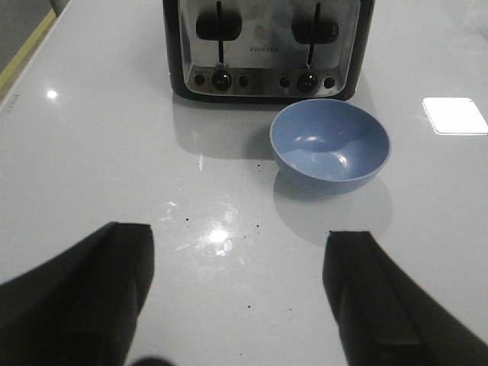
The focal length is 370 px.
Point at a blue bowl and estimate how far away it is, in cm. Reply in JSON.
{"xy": [331, 146], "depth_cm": 48.0}
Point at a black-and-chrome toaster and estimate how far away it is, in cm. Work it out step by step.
Pixel: (256, 51)
Endpoints: (167, 51), (364, 51)
Size in the image = 364 - 167 = 197 px
Actual size ~ 25.3 cm
Distance = focal length * actual size / size in the image = 370 * 25.3 / 197 = 47.5 cm
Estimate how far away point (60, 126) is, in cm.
51.6
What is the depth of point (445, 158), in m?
0.48
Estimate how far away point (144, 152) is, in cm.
48.4
